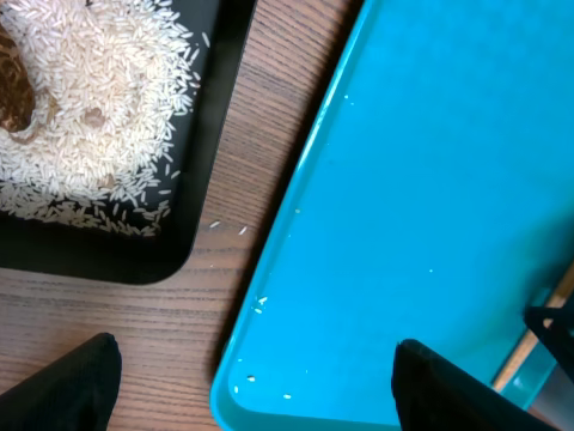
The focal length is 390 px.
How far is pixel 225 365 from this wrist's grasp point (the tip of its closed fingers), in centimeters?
18.0

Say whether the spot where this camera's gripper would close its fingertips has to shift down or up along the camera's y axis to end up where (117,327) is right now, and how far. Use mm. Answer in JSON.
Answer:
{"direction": "down", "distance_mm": 36}

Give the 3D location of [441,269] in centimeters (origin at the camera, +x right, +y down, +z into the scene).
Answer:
(11.6, 4.1, 30.1)

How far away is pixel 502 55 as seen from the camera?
0.834 ft

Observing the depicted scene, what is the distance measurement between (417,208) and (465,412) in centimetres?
21.9

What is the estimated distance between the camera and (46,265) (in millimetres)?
177

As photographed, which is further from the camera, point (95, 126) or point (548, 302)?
point (548, 302)

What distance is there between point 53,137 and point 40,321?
4.42 inches

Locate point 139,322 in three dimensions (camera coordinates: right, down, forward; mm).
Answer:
(-94, 68, 240)

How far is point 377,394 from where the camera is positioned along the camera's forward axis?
0.33 m

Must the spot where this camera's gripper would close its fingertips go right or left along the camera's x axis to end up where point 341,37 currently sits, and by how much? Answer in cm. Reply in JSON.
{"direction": "right", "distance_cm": 3.8}

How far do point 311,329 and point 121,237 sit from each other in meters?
0.15

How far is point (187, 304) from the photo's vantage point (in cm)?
24.6

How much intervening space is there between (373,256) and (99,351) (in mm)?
219

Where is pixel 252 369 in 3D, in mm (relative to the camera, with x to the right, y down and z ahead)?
(-25, 110, 277)

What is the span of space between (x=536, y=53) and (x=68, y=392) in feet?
1.02

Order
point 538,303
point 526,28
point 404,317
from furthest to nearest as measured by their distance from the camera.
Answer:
point 538,303 > point 404,317 > point 526,28

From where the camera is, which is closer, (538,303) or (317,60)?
(317,60)

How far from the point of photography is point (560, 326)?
0.32 m

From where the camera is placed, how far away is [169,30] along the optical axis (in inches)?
7.40

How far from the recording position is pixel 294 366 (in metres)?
0.29

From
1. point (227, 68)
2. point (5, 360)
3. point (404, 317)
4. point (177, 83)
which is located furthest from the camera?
point (404, 317)

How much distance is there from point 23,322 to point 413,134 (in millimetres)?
264

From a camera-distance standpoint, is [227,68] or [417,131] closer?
[227,68]

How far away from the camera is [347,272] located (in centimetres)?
27.5

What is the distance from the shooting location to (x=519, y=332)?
1.165ft

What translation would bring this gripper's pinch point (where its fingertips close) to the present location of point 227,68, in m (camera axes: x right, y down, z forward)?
(-0.019, -0.101, 0.082)
